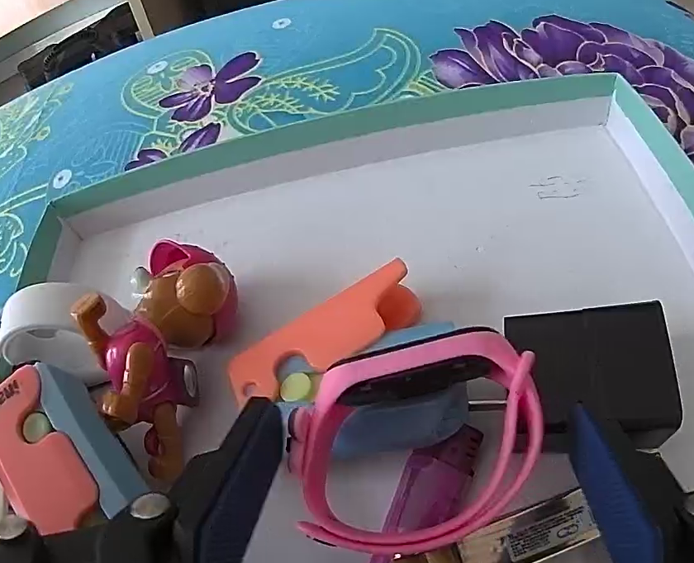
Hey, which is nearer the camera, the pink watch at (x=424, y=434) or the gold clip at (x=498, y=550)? The gold clip is in front.
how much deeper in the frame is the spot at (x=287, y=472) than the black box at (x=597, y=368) Something like 1.2 inches.
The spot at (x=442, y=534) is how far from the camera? Estimated at 4.0 inches.
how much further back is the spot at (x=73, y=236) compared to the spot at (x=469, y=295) The spot at (x=73, y=236) sits 2.3 inches further back.
